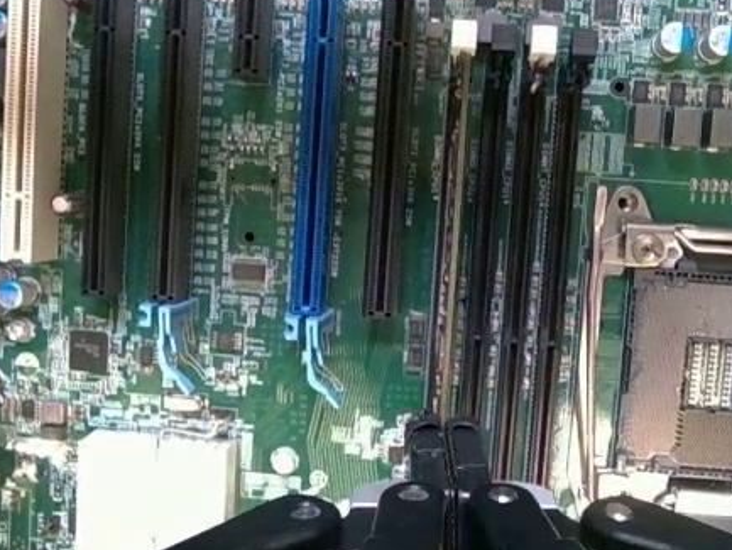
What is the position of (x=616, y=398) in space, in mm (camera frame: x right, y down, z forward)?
(71, 35, 188)

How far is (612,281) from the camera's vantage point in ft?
0.61

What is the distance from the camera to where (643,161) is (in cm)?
18.3

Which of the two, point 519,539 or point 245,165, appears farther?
point 245,165

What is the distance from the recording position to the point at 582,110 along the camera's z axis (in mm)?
183

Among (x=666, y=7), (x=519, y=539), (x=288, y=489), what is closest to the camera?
(x=519, y=539)

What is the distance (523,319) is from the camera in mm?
187

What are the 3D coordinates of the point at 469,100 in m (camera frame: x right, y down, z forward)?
(0.029, -0.049, 0.184)

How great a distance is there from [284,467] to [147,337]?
2.21 inches

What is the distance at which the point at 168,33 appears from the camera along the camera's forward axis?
0.604ft

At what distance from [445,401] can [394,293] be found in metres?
0.04

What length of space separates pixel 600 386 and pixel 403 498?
99 millimetres

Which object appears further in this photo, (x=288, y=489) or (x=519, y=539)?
(x=288, y=489)

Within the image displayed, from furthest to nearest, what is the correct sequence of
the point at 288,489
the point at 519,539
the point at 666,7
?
the point at 288,489 > the point at 666,7 > the point at 519,539

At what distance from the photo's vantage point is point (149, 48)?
0.19m

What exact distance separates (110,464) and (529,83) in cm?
16.0

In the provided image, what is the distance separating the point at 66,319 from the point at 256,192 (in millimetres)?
69

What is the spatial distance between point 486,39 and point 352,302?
82 millimetres

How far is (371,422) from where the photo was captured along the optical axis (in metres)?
0.20

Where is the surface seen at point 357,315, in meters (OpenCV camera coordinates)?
(-0.002, 0.012, 0.194)

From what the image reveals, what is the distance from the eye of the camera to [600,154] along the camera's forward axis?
18.4 centimetres

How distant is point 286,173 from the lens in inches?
7.59

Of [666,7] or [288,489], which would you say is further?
[288,489]
